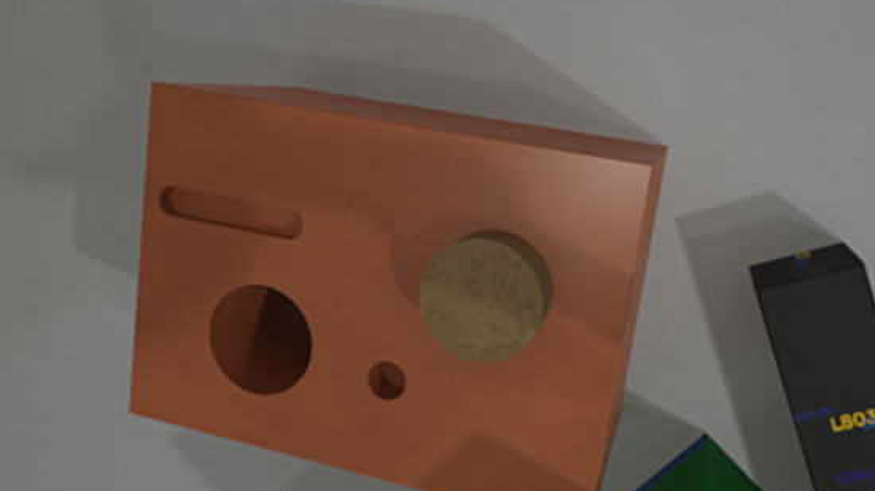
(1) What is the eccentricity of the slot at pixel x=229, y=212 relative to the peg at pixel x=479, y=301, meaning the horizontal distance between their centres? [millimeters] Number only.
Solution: 76
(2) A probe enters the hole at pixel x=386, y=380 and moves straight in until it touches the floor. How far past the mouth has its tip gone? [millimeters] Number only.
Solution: 11
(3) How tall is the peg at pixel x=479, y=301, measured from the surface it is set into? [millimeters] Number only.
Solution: 14
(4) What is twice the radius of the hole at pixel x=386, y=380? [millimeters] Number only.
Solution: 11
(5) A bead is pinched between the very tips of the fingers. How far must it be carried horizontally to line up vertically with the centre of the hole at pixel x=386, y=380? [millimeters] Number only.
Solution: 55
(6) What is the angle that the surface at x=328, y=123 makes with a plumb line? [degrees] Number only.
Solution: 90
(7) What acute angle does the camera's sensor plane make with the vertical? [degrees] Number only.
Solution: 69
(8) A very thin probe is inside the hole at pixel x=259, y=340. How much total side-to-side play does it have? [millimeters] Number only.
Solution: 31
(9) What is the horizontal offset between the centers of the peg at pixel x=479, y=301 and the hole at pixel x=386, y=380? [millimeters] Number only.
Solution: 40
